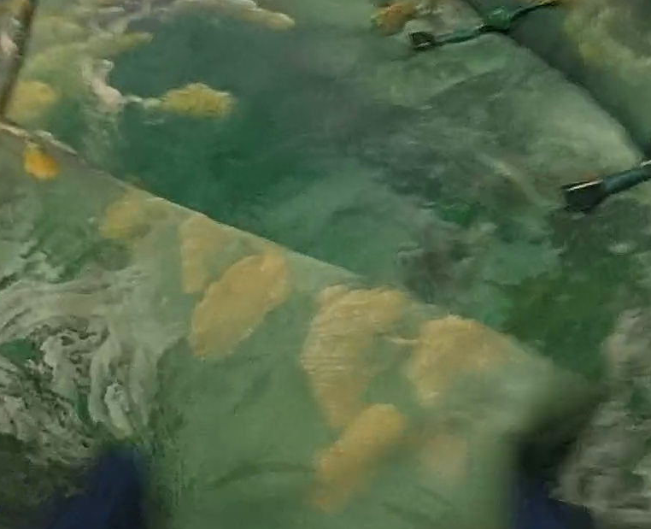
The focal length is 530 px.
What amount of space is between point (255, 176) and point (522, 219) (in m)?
0.075

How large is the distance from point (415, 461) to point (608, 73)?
15.5 cm

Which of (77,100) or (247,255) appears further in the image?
(77,100)

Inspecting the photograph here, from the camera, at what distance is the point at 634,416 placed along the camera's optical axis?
101 mm

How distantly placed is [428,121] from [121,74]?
0.366 ft

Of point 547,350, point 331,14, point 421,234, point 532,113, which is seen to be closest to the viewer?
point 547,350

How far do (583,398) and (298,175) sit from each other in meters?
0.095

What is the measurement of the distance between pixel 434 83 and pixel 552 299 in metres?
0.086

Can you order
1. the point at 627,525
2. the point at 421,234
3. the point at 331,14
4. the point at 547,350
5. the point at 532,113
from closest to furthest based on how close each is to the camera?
the point at 627,525, the point at 547,350, the point at 421,234, the point at 532,113, the point at 331,14

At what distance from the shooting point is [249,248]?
0.115 meters

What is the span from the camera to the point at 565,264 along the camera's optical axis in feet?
0.403

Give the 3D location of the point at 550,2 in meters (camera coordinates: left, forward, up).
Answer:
(-0.097, 0.193, 0.116)

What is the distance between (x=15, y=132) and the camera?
134 millimetres

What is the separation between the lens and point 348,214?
13.8 centimetres

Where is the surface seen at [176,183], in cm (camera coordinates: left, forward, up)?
(4.3, 14.8, 2.4)

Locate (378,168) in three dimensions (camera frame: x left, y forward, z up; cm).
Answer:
(-1.5, 14.6, 2.7)

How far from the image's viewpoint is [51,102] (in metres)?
0.167

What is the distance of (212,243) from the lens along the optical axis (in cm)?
11.5

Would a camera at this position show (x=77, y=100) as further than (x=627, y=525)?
Yes

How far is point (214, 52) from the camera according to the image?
0.594 ft

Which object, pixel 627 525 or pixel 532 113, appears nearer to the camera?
pixel 627 525

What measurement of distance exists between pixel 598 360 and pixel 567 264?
26 millimetres

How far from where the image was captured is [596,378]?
10.7cm
